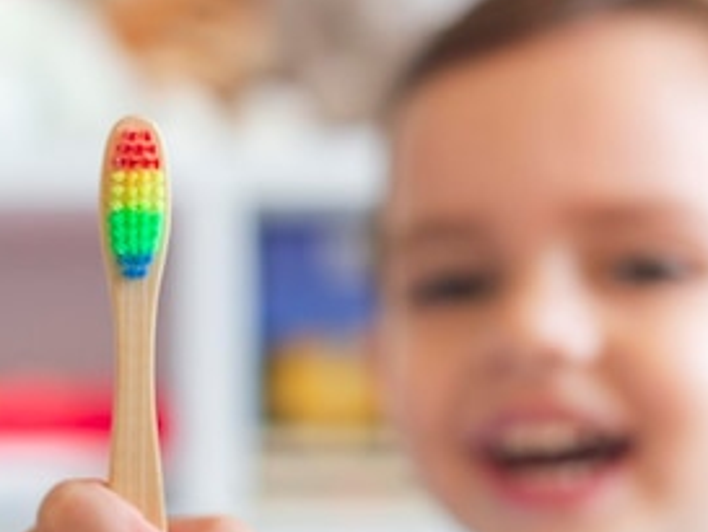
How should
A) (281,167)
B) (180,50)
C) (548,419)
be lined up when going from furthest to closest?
(180,50) → (281,167) → (548,419)

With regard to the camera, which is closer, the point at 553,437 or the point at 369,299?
the point at 553,437

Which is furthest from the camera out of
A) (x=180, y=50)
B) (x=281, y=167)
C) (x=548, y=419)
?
(x=180, y=50)

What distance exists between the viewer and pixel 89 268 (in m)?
1.14

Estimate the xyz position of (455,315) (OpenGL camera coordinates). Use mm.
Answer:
(33, -16, -507)

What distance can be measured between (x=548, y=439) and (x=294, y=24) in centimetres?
60

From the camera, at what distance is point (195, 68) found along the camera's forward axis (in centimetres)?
111

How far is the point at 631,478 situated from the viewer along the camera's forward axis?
0.50 metres

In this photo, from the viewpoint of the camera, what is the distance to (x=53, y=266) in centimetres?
116

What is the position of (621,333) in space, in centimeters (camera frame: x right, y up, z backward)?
(8, -2, -49)

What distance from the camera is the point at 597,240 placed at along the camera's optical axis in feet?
1.60

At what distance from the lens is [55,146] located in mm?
921

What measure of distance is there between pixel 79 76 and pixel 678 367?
659 mm

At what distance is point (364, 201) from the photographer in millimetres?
923

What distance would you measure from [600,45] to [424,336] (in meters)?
0.11

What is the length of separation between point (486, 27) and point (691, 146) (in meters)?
0.09

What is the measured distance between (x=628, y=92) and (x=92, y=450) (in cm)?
48

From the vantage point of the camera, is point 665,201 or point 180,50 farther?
point 180,50

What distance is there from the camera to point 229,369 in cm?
89

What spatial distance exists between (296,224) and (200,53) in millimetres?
202

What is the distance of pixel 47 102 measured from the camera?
105 cm

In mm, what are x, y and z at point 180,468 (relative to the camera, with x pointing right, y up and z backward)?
(-101, -118, -891)

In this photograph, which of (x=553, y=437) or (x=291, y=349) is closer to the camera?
(x=553, y=437)
